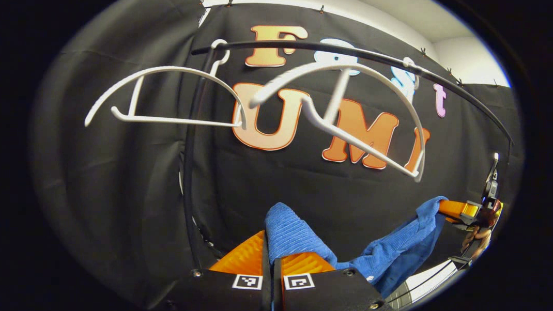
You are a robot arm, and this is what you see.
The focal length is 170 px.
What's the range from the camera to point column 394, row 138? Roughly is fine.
635 millimeters.
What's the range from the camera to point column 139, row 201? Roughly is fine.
493 millimeters.
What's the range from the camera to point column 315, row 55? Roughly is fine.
633 millimeters.
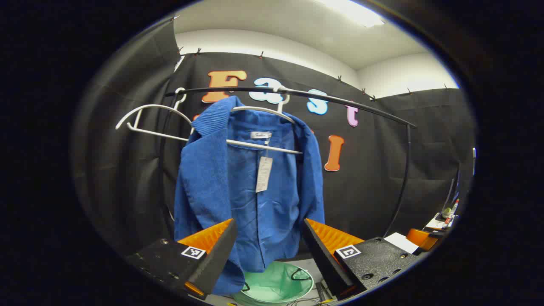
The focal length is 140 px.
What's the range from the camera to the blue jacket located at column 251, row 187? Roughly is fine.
323 millimeters.
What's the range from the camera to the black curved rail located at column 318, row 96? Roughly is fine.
326 millimeters.
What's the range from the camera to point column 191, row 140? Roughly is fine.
187 millimeters.
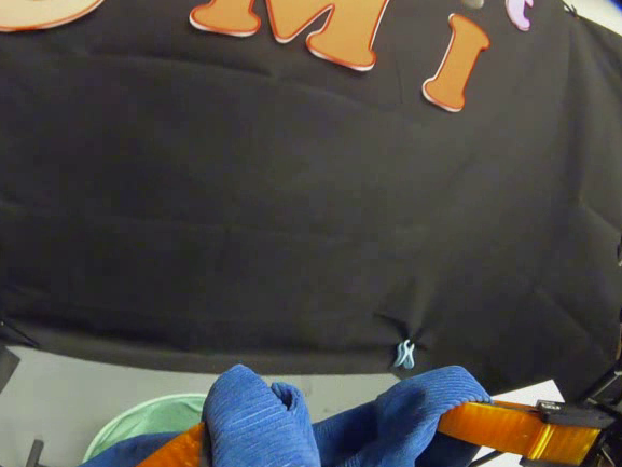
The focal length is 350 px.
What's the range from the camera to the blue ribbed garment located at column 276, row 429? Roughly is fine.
107 millimeters.
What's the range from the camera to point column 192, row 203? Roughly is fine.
651 millimeters.
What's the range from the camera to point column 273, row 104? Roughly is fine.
574 millimeters.
